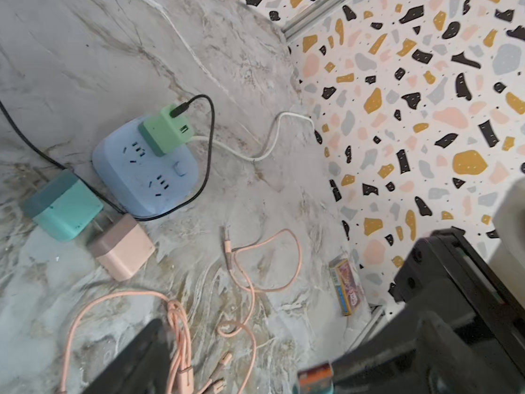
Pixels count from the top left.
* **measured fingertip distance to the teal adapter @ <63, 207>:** 25.4 cm
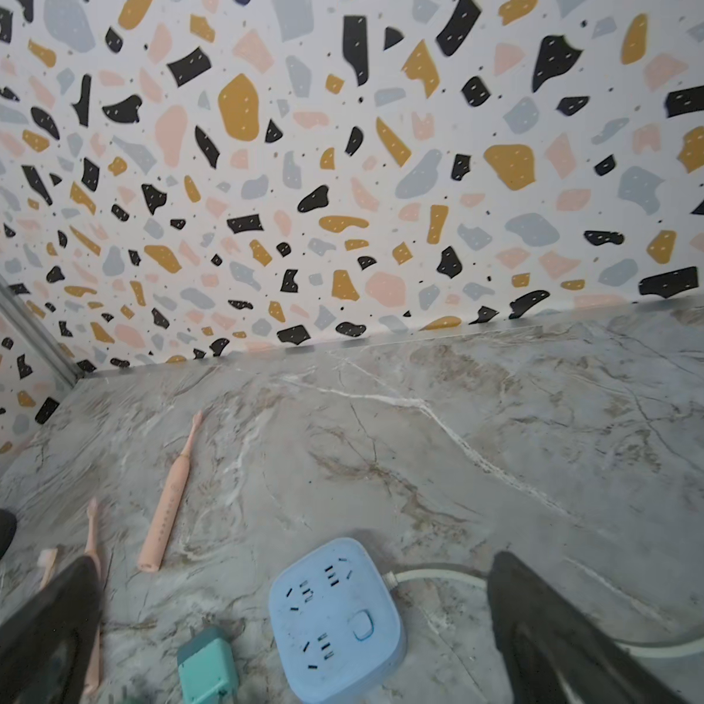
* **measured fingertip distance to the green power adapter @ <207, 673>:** 30.6 cm
